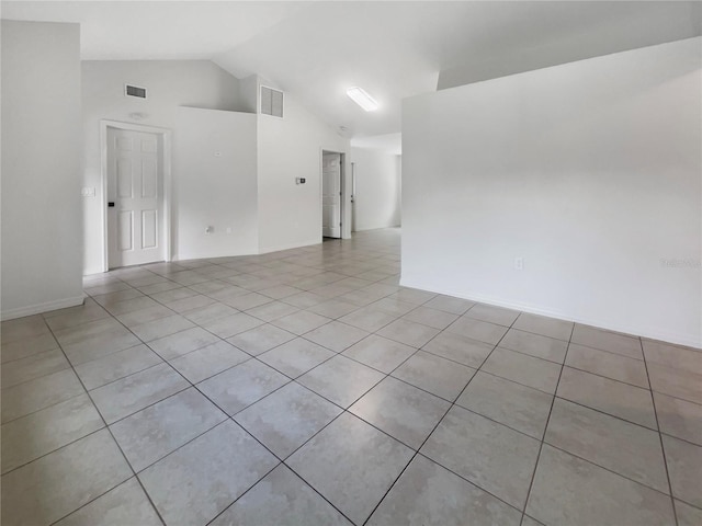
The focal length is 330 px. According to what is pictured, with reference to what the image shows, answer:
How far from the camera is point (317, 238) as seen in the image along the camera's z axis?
24.6ft

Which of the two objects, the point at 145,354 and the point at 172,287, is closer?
the point at 145,354

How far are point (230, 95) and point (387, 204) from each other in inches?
249

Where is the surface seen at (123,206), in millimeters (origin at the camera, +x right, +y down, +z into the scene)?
(-3374, -837, 4934)

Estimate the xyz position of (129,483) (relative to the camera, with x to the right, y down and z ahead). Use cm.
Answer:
(-85, 85, 129)

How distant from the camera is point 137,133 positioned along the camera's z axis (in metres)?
4.97

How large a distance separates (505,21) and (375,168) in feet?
23.5

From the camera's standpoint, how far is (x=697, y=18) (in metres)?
2.87

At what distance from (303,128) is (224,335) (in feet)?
17.2

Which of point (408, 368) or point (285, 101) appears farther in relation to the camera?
point (285, 101)

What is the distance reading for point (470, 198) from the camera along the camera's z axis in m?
3.57

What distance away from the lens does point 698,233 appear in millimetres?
2508

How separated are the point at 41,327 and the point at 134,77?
3812mm

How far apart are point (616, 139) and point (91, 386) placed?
4.18 metres

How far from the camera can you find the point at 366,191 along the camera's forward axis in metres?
10.2

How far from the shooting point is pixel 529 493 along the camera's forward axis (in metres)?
1.26

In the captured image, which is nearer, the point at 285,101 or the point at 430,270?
the point at 430,270

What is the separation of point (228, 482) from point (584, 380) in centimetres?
206

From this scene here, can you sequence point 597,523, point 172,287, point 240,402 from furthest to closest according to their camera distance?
1. point 172,287
2. point 240,402
3. point 597,523

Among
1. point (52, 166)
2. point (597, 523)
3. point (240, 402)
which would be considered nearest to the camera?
point (597, 523)

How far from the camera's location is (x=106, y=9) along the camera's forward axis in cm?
315

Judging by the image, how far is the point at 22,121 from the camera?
2941mm

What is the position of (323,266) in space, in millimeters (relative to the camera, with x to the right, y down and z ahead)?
(-442, 61, 5262)
